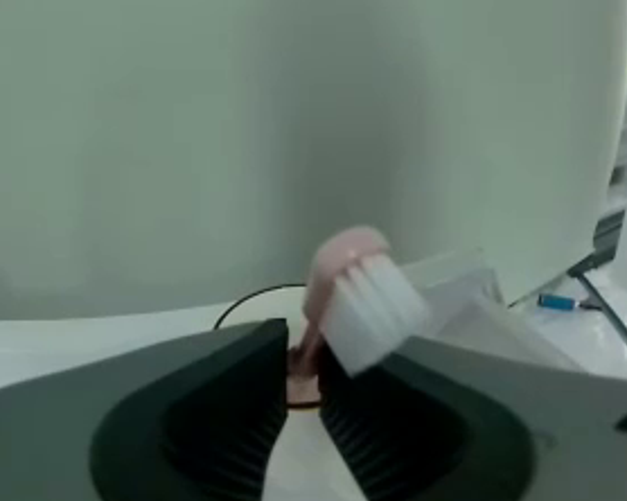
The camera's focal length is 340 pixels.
Input: The spot at pixel (48, 188) nearer to the lens than the spot at pixel (616, 141)? Yes or no?
Output: Yes.
Input: Give me the depth of the spot at pixel (43, 86).
Output: 0.271 meters.
Input: please estimate depth for the spot at pixel (179, 226)
Output: 0.392 meters.
